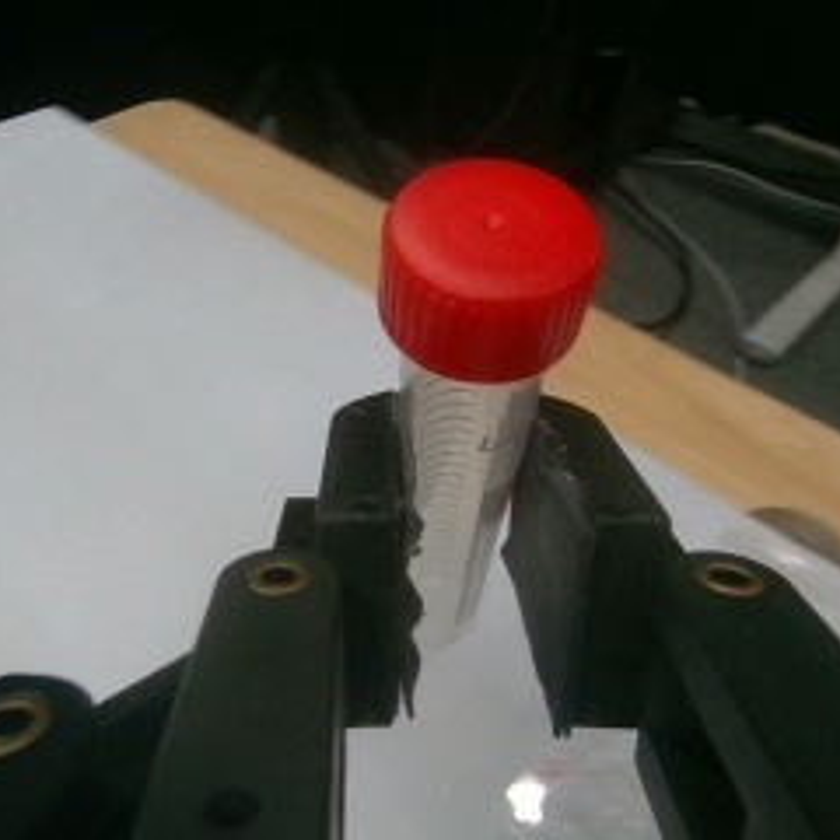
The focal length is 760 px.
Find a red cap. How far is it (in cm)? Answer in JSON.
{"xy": [491, 260], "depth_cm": 5.6}
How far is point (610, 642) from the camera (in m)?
0.076
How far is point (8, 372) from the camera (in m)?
0.355
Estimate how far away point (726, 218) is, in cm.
168.8
